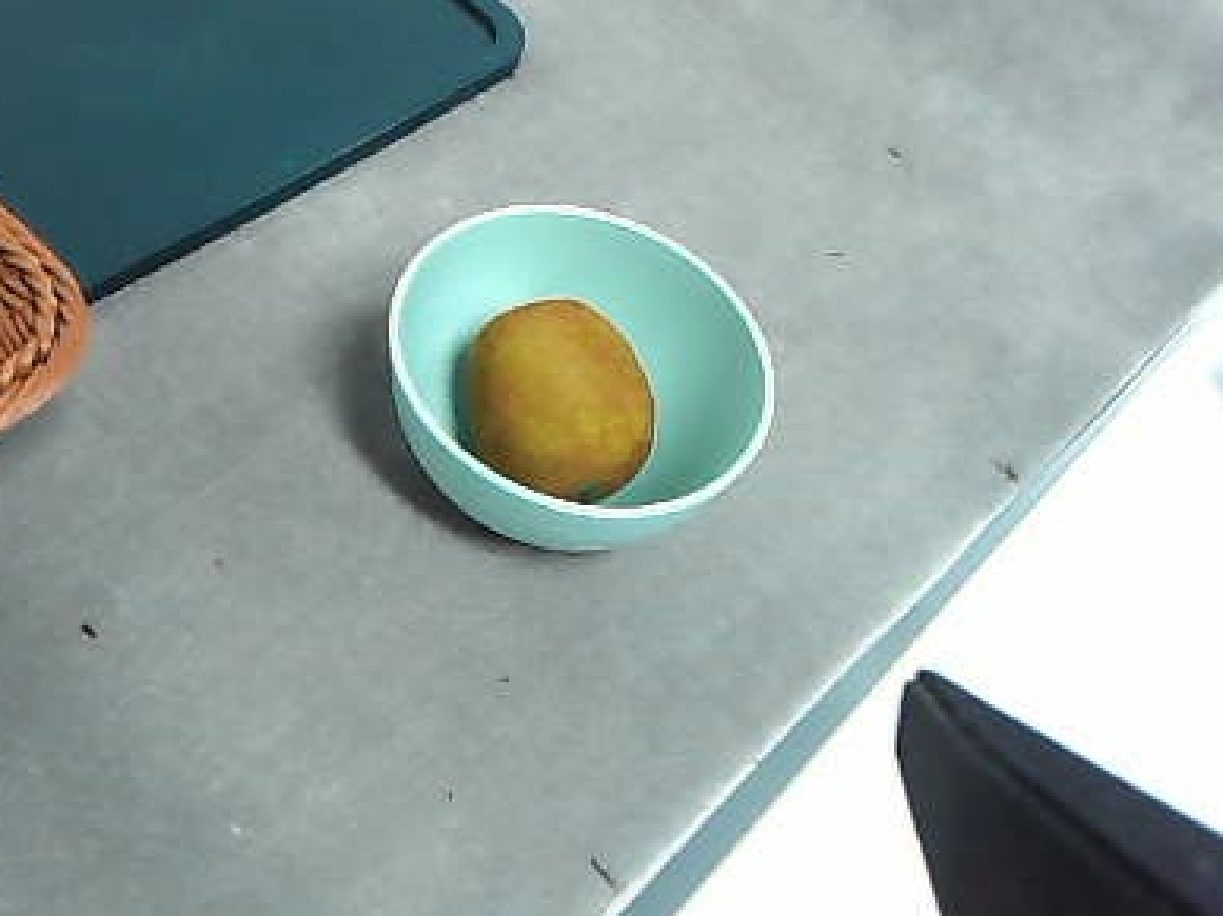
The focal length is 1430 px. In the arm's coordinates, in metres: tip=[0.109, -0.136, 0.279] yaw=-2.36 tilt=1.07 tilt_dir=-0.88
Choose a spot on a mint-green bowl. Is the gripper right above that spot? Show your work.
Mint-green bowl: pixel (519, 254)
Going straight down, the gripper lands: below the picture
Offset right in the picture ≈ 0.070 m
Offset up in the picture ≈ 0.282 m
Picture right, in the arm's axes = (cos(yaw), sin(yaw)) = (cos(-2.36), sin(-2.36)) = (-0.710, -0.704)
Picture up, in the arm's axes = (-sin(yaw), cos(yaw)) = (0.704, -0.710)
Move = offset right × picture right + offset up × picture up = 0.070 × (-0.710, -0.704) + 0.282 × (0.704, -0.710) = (0.149, -0.249) m
Goal = tip + move = (0.109, -0.136) + (0.149, -0.249) = (0.258, -0.385) m
Distance to move = √(0.149² + (-0.249)²) = 0.290 m
Lined up (within 0.02 m)? 0.290 ≥ 0.02, so no
